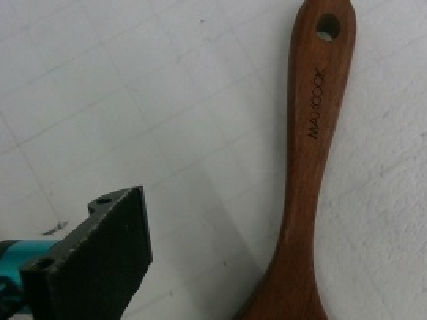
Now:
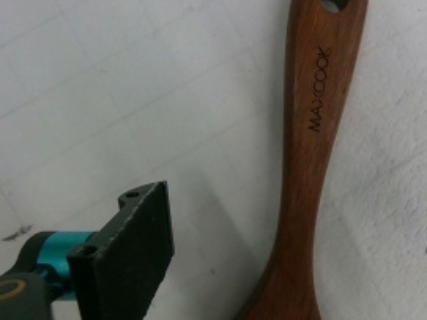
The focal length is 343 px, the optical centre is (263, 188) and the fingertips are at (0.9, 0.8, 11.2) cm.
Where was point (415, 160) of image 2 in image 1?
[401, 164]
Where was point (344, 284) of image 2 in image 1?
[341, 275]
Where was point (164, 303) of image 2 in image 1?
[180, 292]
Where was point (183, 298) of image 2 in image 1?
[197, 288]
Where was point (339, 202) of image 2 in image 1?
[336, 202]
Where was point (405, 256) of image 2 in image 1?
[396, 250]
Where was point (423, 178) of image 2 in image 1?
[409, 181]
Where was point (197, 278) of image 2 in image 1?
[211, 269]
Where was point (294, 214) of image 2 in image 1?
[296, 208]
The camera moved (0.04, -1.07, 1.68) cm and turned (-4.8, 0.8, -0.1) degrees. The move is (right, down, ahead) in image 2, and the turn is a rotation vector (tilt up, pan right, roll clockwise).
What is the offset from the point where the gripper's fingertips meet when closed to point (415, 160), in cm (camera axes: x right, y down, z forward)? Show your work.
In image 1: (401, 164)
Lens distortion: small
Without the rotation = (401, 164) rotated by (4.8, -0.8, 0.1) degrees = (397, 135)
Disparity in y = 135 - 160 = -25 px
Pixels from centre = 135 - 188 = -53 px
Depth = (focal length * move down - pixels from centre * move ahead) / disparity = (343 * (-1.07) - (-53) * 1.68) / (-25) = (-367.01 - (-89.04)) / (-25) = -277.97 / (-25) = 11.1 cm
Right of the camera = (x - centre x) * depth / focal length = (415 - 263) * 11.1 / 343 = 4.9 cm
Down from the camera = (y - centre y) * depth / focal length = (160 - 188) * 11.1 / 343 = -0.9 cm
Offset = (right, down, depth) - fingertips = (4.9, -0.9, 11.1) - (0.9, 0.8, 11.2) = (4.0, -1.7, -0.1) cm
Is that point where the fingertips would close? maybe
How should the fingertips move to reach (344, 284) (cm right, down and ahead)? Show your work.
In image 1: (341, 275)
Lens distortion: small
Without the rotation = (341, 275) rotated by (4.8, -0.8, 0.1) degrees = (335, 245)
Disparity in y = 245 - 284 = -39 px
Pixels from centre = 245 - 188 = 57 px
Depth = (focal length * move down - pixels from centre * move ahead) / disparity = (343 * (-1.07) - 57 * 1.68) / (-39) = (-367.01 - 95.76) / (-39) = -462.77 / (-39) = 11.9 cm
Right of the camera = (x - centre x) * depth / focal length = (344 - 263) * 11.9 / 343 = 2.8 cm
Down from the camera = (y - centre y) * depth / focal length = (284 - 188) * 11.9 / 343 = 3.3 cm
Offset = (right, down, depth) - fingertips = (2.8, 3.3, 11.9) - (0.9, 0.8, 11.2) = (1.9, 2.5, 0.7) cm
Is that point where the fingertips would close? no
